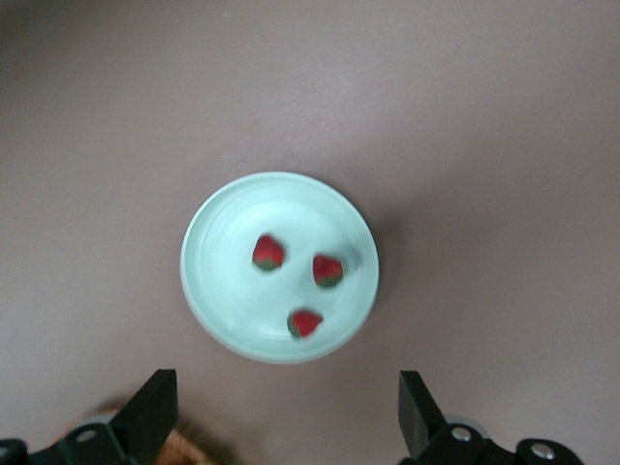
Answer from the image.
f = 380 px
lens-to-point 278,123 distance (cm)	36.1
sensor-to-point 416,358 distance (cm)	41.0
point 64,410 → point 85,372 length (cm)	6.4
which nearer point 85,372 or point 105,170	point 105,170
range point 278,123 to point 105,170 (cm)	18.6
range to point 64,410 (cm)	45.6
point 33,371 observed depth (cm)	44.5
